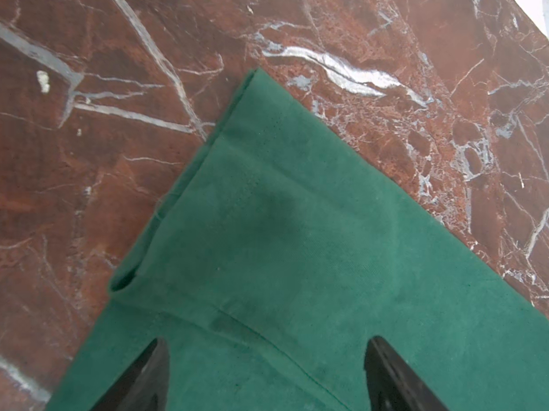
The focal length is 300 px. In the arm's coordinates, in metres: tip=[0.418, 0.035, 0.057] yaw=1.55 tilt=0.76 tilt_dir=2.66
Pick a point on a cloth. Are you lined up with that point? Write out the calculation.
Cloth: at (304, 244)
Where the gripper would land, going straight down: (226, 326)
Offset right in the picture ~ 0.041 m
Offset up in the picture ~ 0.034 m
Picture right, in the arm's axes = (cos(yaw), sin(yaw)) = (cos(1.55), sin(1.55)) = (0.021, 1.000)
Picture up, in the arm's axes = (-sin(yaw), cos(yaw)) = (-1.000, 0.021)
Move = offset right * picture right + offset up * picture up = 0.041 * (0.021, 1.000) + 0.034 * (-1.000, 0.021) = (-0.033, 0.042) m
Target = tip + move = (0.418, 0.035) + (-0.033, 0.042) = (0.385, 0.077) m
Length of the move = sqrt((-0.033)**2 + 0.042**2) = 0.053 m
Lined up (within 0.02 m)? 0.053 >= 0.02, so no
